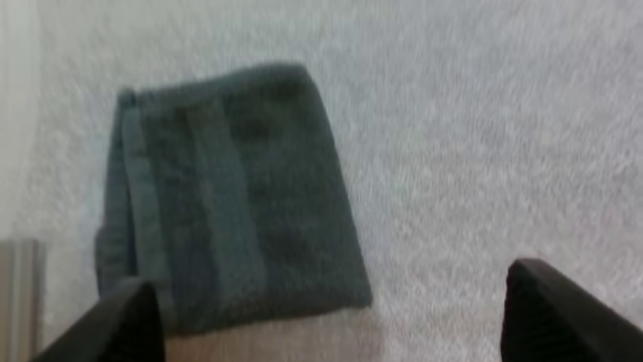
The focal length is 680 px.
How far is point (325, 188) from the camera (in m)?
0.389
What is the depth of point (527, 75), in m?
0.430
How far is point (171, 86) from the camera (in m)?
0.416
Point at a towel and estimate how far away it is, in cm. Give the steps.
Position in the image: (229, 212)
Endpoints: (201, 83), (241, 323)
Apparent size = √((241 − 201)² + (323 − 83)²) = 243 px
Actual size ≈ 14.1 cm
Depth = focal length × actual size ÷ apparent size = 680 × 14.1 ÷ 243 = 39.5 cm
